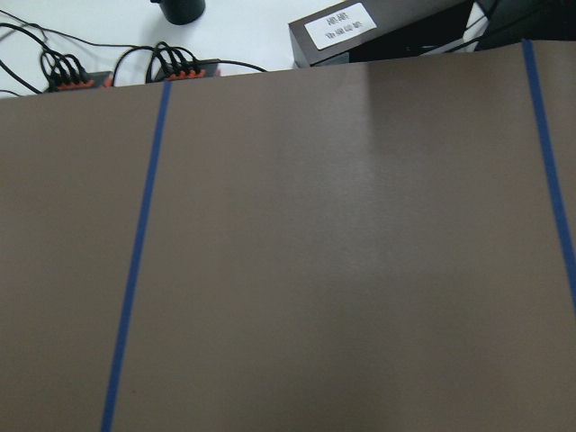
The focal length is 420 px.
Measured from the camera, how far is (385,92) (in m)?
0.447

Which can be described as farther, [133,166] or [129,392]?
[133,166]

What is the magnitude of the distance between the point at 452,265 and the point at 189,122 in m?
0.314

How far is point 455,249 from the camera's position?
1.231 ft

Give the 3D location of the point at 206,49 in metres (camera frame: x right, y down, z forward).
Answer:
(-0.127, -0.256, 0.644)

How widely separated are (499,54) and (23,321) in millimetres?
563

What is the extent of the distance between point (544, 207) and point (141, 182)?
15.73 inches

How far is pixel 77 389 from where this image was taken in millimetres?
378

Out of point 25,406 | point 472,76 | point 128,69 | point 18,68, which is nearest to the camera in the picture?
point 25,406

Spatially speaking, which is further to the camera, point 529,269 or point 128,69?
point 128,69

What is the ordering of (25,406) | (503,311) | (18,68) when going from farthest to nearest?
(18,68)
(25,406)
(503,311)

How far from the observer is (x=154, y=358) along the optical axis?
37.8cm

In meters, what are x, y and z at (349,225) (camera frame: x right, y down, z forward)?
(0.059, 0.010, 0.398)

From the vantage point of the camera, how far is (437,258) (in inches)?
14.77

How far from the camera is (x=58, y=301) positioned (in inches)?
16.24

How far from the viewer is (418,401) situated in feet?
1.101

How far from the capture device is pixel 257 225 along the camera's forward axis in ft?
1.351

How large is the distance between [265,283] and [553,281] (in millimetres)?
251

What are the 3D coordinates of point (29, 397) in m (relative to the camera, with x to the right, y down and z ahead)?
(-0.239, 0.169, 0.381)

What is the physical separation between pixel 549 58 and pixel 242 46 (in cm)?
41.1

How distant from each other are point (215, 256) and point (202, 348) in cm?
8.6

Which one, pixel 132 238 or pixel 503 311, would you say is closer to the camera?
pixel 503 311

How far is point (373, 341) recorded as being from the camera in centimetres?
35.7
